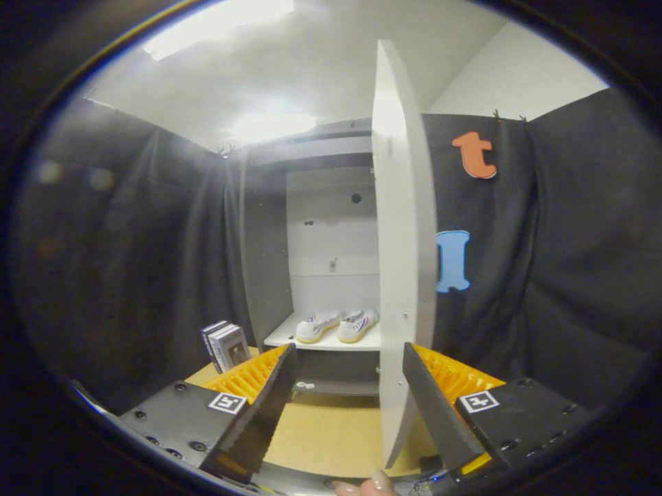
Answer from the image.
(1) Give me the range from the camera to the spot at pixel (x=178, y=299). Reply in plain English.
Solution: 89.5 cm.
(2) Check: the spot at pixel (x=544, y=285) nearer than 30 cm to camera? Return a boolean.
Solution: False
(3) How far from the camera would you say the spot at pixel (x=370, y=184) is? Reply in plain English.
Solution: That's 78.9 cm.
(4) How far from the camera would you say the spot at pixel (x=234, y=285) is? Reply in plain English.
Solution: I'd estimate 120.4 cm.
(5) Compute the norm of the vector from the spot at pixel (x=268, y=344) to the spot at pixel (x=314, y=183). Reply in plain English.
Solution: 65.3 cm or so.
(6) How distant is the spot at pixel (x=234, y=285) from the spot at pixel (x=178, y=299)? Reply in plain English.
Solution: ~36.4 cm
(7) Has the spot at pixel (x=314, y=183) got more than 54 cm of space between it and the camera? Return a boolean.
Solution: True
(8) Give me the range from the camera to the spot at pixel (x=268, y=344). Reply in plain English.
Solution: Roughly 56.8 cm.
